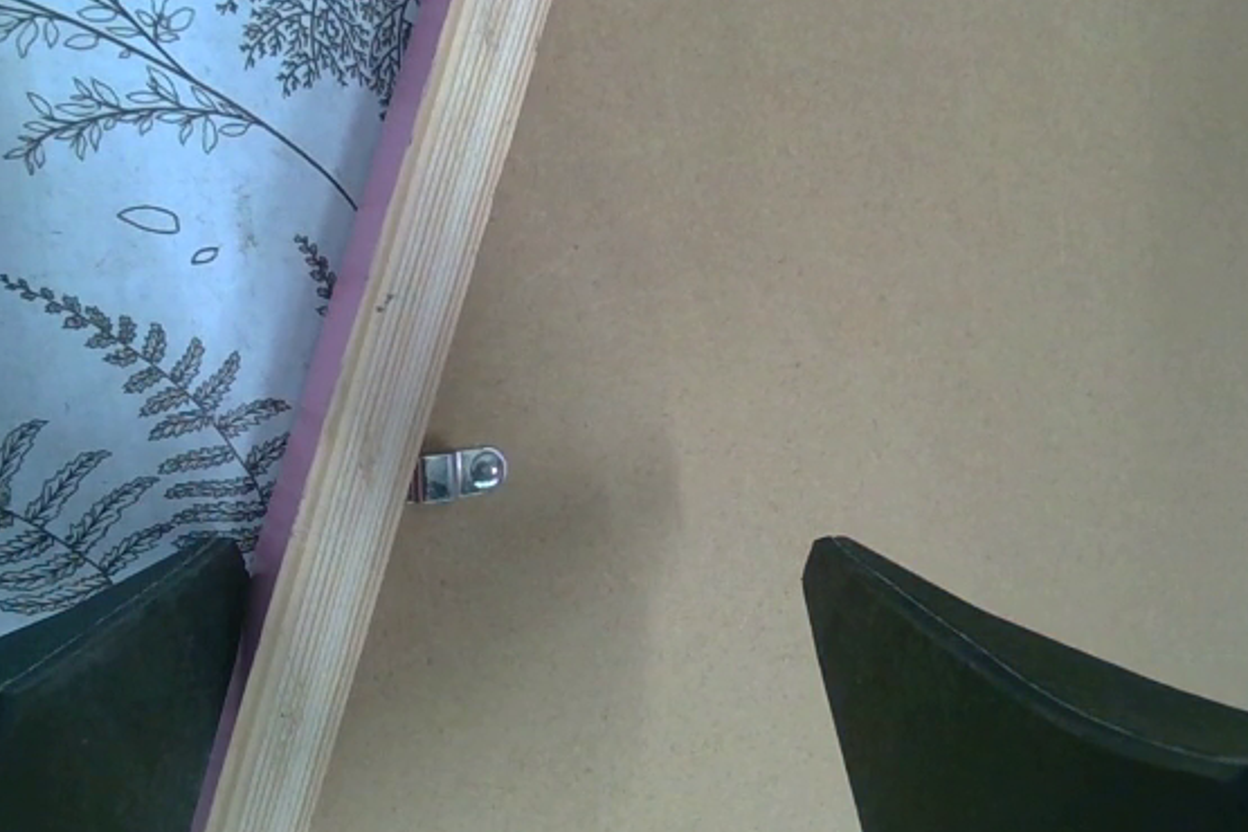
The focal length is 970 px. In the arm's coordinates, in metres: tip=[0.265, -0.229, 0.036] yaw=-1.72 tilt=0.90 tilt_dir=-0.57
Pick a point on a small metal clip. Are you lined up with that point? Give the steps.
Small metal clip: at (457, 473)
Where the gripper would land if it went straight down: (481, 528)
Offset right in the image: about -0.006 m
Offset up in the image: about 0.010 m
Image right, in the arm's axes = (cos(yaw), sin(yaw)) = (cos(-1.72), sin(-1.72)) = (-0.149, -0.989)
Image up, in the arm's axes = (-sin(yaw), cos(yaw)) = (0.989, -0.149)
Move = offset right * image right + offset up * image up = -0.006 * (-0.149, -0.989) + 0.010 * (0.989, -0.149) = (0.011, 0.004) m
Target = tip + move = (0.265, -0.229) + (0.011, 0.004) = (0.276, -0.225) m
Length of the move = sqrt(0.011^2 + 0.004^2) = 0.012 m
Lined up (within 0.02 m)? 0.012 < 0.02, so yes
